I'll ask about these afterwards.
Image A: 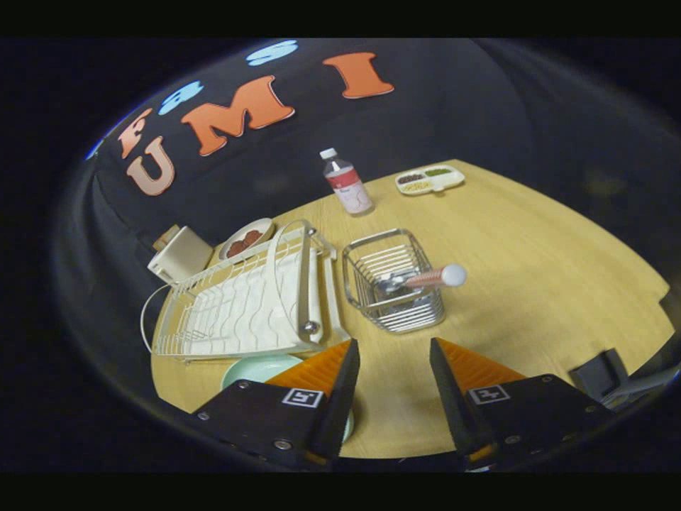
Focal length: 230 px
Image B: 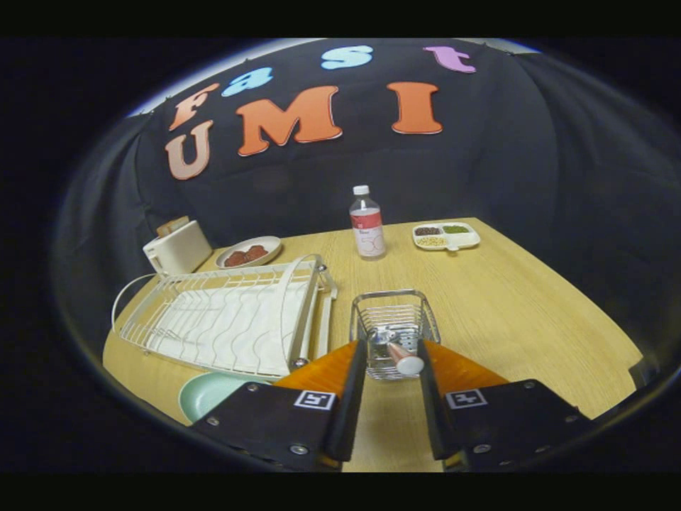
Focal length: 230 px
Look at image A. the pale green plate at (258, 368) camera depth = 10.7 inches
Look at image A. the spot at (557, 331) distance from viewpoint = 5.9 inches
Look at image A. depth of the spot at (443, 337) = 8.6 inches
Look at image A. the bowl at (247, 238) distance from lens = 24.9 inches
